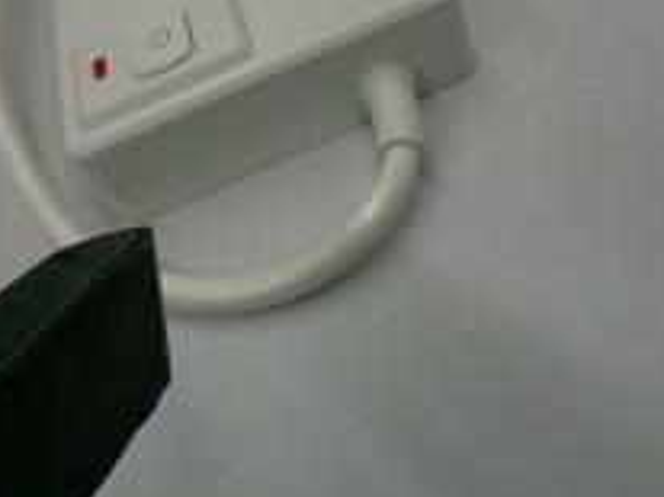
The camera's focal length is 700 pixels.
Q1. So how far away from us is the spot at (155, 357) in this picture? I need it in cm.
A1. About 9.5 cm.

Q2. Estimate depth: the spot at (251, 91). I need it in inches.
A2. 5.6 in from the camera.

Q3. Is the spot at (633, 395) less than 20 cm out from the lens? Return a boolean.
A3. True

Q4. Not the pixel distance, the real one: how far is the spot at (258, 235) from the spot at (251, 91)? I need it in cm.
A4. ~3.0 cm

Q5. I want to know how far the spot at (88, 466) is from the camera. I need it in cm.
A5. Approximately 8.1 cm.

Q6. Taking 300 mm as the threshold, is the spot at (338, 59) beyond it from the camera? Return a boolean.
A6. False

